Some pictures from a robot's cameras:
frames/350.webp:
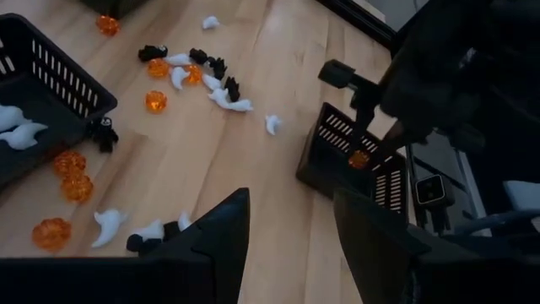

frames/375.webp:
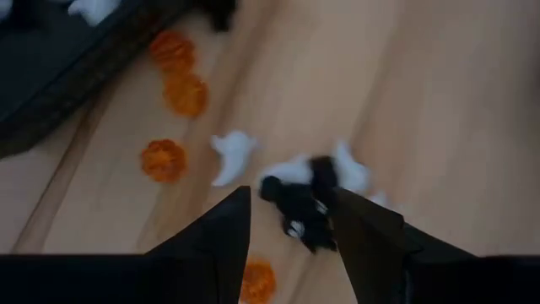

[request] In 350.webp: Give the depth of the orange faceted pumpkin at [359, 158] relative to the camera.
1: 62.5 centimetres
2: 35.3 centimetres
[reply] 2
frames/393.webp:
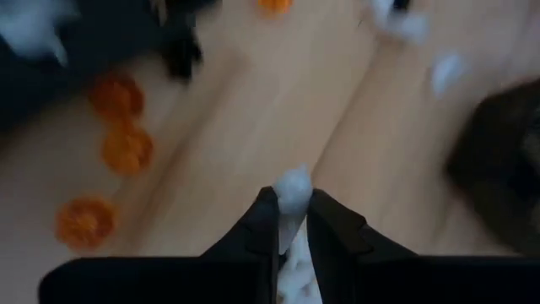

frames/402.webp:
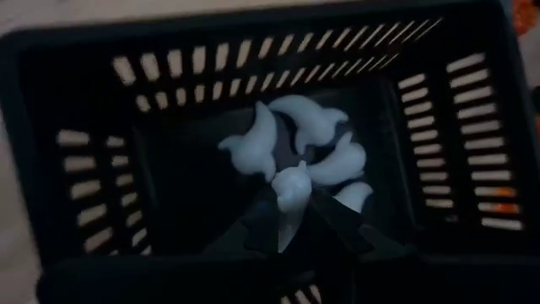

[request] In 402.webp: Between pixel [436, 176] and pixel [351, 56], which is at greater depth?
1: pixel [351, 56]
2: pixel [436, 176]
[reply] 2
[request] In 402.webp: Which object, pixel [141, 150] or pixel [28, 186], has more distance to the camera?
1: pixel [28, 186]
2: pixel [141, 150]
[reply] 2
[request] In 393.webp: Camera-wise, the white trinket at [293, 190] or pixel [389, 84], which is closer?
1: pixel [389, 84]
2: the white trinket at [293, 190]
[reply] 2
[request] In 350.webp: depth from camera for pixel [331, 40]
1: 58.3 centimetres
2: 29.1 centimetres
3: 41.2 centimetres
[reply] 1
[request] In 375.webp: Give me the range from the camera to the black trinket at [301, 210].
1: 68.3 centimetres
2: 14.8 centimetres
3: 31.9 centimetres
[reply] 2
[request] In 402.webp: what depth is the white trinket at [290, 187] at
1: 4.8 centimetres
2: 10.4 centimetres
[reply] 2
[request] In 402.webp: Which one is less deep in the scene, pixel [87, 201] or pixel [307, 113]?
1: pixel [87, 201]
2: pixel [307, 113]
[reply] 1
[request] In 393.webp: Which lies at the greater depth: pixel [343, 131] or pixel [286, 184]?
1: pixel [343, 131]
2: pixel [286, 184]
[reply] 1
